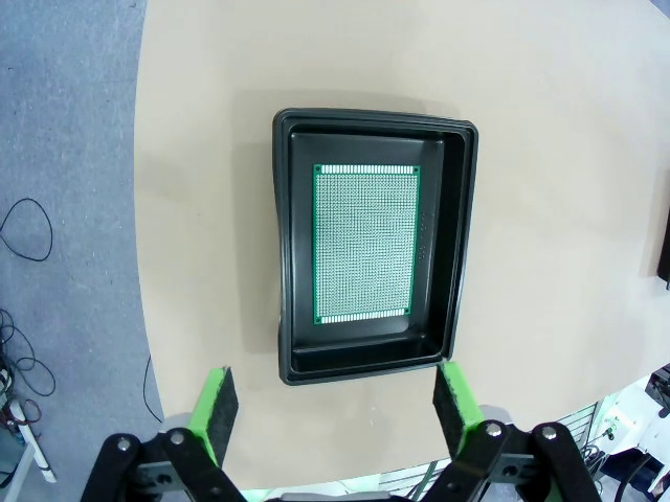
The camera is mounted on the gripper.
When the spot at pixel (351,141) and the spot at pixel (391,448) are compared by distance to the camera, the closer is the spot at pixel (351,141).
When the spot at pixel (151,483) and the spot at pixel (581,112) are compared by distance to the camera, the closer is the spot at pixel (151,483).
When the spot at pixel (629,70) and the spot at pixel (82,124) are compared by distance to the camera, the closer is the spot at pixel (629,70).
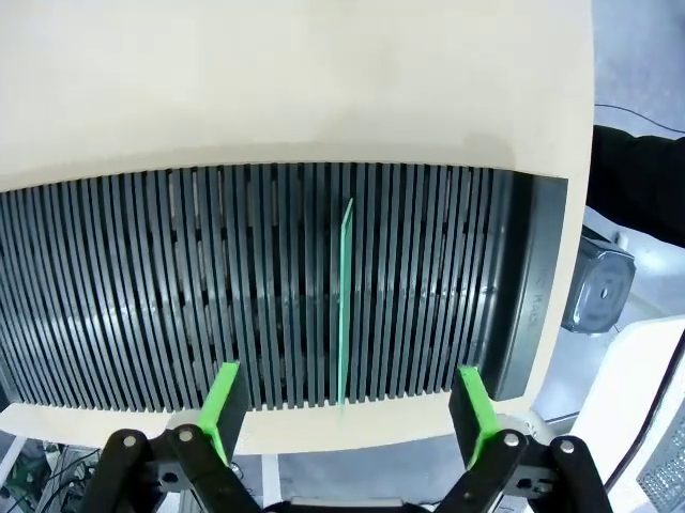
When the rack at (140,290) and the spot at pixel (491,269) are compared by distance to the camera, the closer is the rack at (140,290).
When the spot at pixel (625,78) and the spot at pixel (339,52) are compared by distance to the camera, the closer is the spot at pixel (339,52).
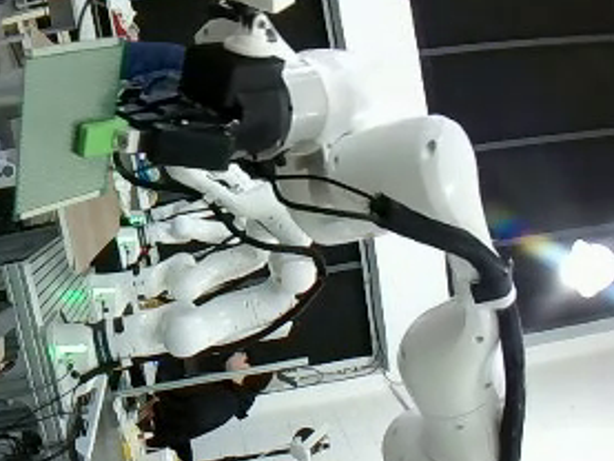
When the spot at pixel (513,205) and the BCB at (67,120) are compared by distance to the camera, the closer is the BCB at (67,120).
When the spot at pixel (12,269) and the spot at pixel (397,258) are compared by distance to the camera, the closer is the spot at pixel (12,269).
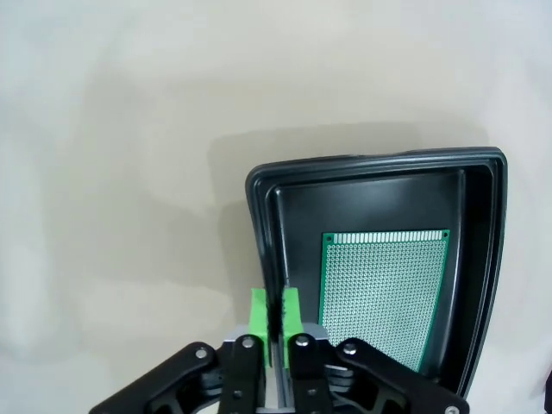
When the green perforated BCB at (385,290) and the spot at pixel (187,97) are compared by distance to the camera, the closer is the spot at pixel (187,97).
